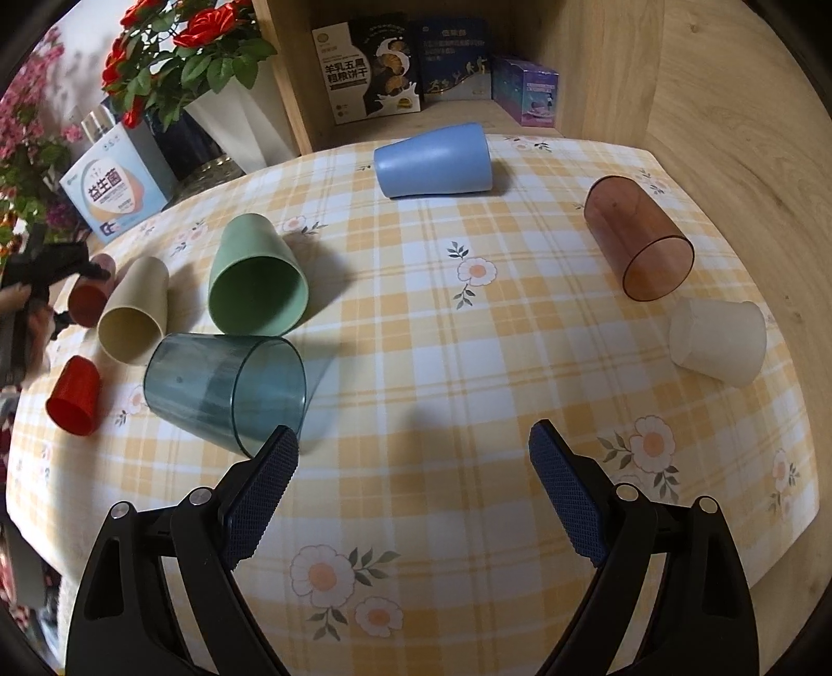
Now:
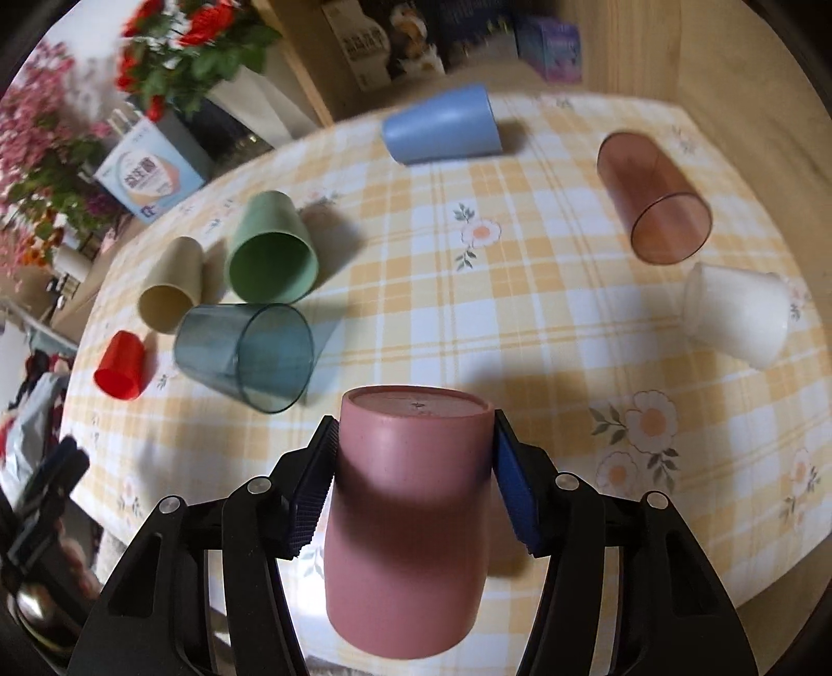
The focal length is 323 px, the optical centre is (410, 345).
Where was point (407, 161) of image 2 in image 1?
[394, 196]
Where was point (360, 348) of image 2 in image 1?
[359, 389]
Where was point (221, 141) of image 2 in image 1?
[188, 162]
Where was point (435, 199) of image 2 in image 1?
[426, 235]
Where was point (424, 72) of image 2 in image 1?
[400, 108]
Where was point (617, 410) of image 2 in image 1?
[622, 436]
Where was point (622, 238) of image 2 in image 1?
[610, 278]
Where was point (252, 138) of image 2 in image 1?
[220, 162]
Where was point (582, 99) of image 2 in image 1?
[558, 143]
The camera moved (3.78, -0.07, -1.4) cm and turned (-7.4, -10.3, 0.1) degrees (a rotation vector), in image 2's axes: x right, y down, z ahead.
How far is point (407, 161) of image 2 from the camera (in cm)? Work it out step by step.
Same point in image 1: (394, 196)
Lens distortion: too large to triangulate
Estimated depth ≈ 28.2 cm
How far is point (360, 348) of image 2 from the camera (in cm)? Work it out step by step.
Same point in image 1: (359, 389)
Lens distortion: small
Without the rotation = (359, 389) rotated by (7.4, 10.3, -0.1) degrees = (418, 347)
Disparity in x = 418 - 360 = 58 px
Pixels from centre = 418 - 410 = 8 px
Depth = (focal length × move right - pixels from centre × move ahead) / disparity = (323 × 3.78 - 8 × (-1.4)) / 58 = (1220.94 - (-11.2)) / 58 = 1232.14 / 58 = 21.2 cm
